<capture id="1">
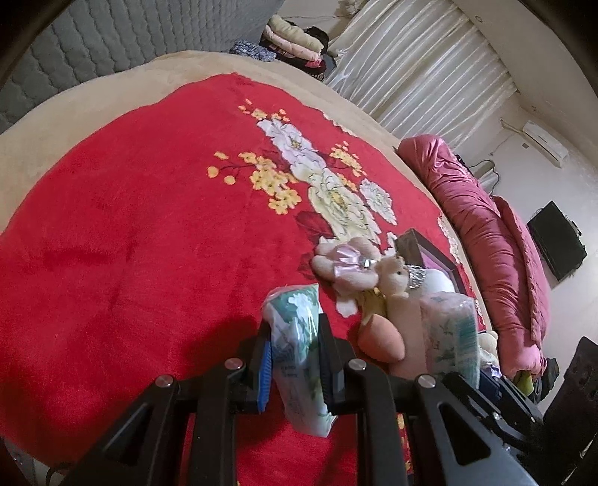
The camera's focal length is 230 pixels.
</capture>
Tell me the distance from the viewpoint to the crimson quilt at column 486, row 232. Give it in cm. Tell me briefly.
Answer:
Roughly 73.6 centimetres from the viewpoint.
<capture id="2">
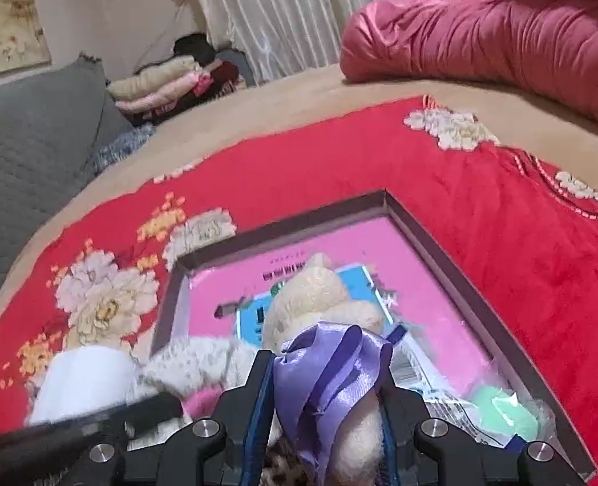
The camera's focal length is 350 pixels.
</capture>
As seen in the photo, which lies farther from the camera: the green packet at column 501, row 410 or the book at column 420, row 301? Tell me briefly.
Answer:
The book.
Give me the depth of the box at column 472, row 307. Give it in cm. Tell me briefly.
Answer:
Close to 20.7 centimetres.
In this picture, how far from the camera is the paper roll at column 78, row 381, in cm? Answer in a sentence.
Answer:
It's 17.9 centimetres away.
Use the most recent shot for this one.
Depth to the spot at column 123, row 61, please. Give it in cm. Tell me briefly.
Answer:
224.1 centimetres, roughly.
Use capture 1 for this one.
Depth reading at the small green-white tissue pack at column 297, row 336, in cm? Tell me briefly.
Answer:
Around 9.2 centimetres.
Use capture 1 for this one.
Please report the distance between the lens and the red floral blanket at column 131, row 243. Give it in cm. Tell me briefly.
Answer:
Close to 13.1 centimetres.
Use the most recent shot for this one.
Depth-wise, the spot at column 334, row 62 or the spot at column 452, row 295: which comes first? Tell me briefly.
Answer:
Looks like the spot at column 452, row 295.
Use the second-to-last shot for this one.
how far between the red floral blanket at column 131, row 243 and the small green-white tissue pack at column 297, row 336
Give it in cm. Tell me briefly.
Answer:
Estimated: 13.1 centimetres.
